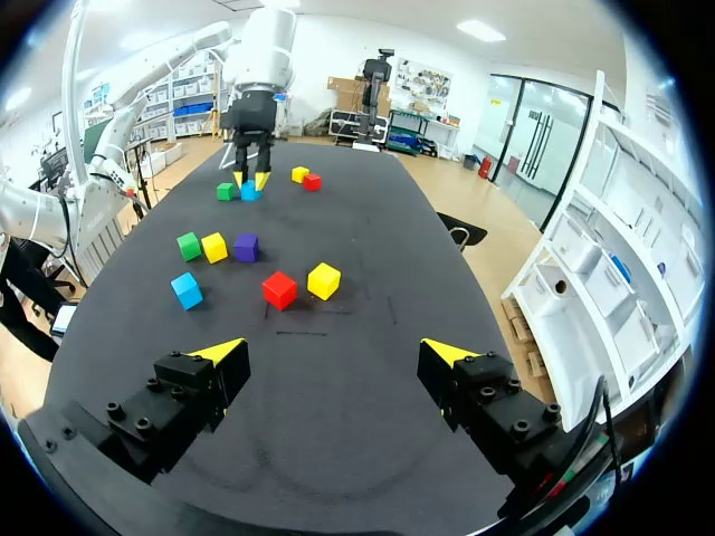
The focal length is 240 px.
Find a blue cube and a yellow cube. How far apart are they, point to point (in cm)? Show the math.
Blue cube: at (184, 285), depth ≈ 24.4 cm
Yellow cube: at (324, 279), depth ≈ 29.1 cm
Offset across the image ≈ 17.3 cm
Depth offset = 29.1 - 24.4 = 4.7 cm
Total distance = √(offset across the image² + depth offset²) = √(17.3² + 4.7²) = 17.9 cm
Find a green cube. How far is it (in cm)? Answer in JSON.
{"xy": [190, 245], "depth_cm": 30.4}
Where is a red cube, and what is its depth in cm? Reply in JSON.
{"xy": [279, 287], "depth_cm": 27.1}
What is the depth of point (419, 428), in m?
0.19
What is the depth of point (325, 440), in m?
0.17
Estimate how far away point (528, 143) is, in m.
2.72
